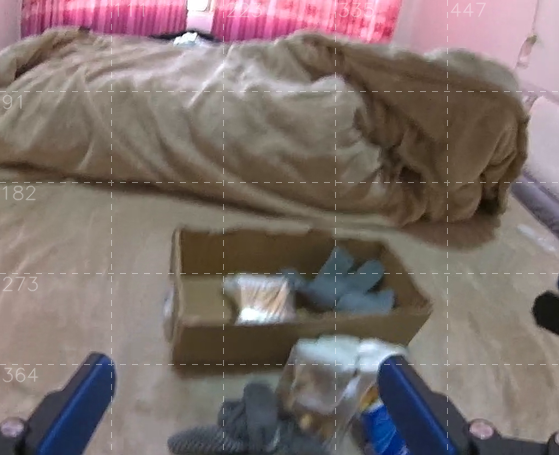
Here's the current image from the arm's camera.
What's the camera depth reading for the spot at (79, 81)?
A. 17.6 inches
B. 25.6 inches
A. 17.6 inches
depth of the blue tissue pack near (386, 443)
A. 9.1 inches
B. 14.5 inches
A. 9.1 inches
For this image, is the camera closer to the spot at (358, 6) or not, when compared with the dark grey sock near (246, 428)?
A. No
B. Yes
A. No
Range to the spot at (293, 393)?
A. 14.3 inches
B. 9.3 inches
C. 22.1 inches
B. 9.3 inches
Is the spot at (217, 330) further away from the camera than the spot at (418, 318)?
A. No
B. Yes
A. No
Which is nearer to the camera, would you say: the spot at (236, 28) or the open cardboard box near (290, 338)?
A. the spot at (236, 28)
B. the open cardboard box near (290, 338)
B. the open cardboard box near (290, 338)
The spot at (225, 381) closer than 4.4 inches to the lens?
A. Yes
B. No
B. No
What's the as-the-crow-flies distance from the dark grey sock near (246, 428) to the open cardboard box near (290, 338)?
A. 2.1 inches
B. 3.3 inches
B. 3.3 inches
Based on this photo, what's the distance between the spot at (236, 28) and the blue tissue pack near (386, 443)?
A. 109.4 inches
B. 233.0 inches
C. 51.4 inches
A. 109.4 inches
